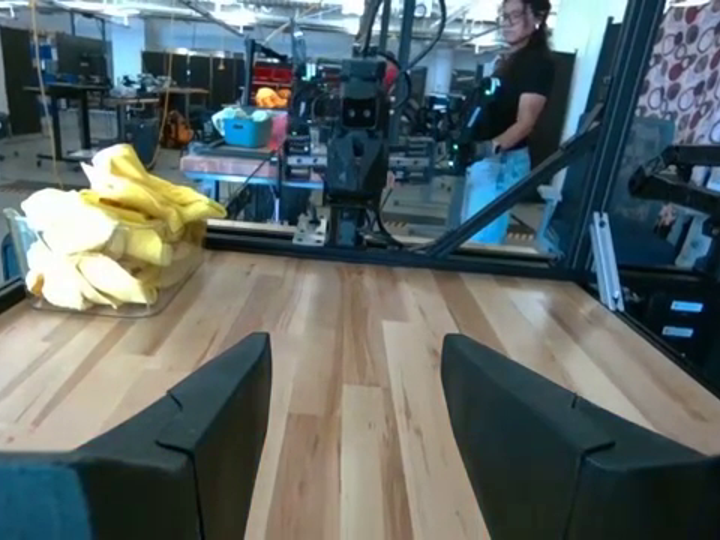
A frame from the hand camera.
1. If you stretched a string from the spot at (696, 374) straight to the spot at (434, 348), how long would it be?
It's about 10.8 inches.
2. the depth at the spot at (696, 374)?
About 20.9 inches from the camera.
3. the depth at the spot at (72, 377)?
15.4 inches.
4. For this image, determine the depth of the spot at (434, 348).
Roughly 20.5 inches from the viewpoint.
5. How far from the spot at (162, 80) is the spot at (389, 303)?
approx 163.4 inches
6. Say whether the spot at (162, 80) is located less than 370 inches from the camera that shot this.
yes
